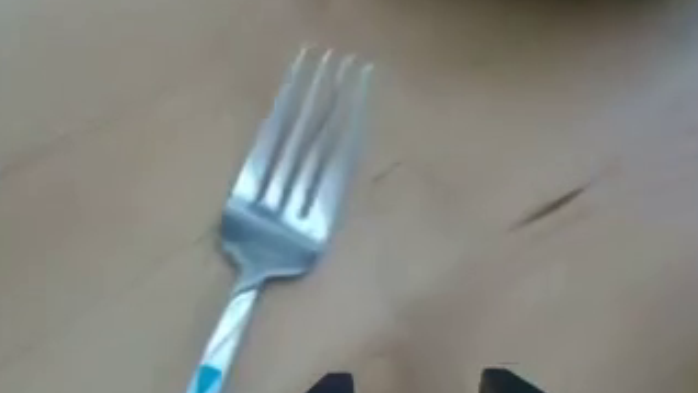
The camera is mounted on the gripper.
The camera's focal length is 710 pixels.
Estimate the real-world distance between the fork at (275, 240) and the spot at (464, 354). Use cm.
6.0 cm
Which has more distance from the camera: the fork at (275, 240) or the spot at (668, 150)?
the spot at (668, 150)
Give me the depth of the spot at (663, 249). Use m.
0.216 m
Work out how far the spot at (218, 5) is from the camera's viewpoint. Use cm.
22.9 cm
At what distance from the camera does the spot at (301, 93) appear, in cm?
21.9 cm
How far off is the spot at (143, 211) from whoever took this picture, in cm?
19.4 cm
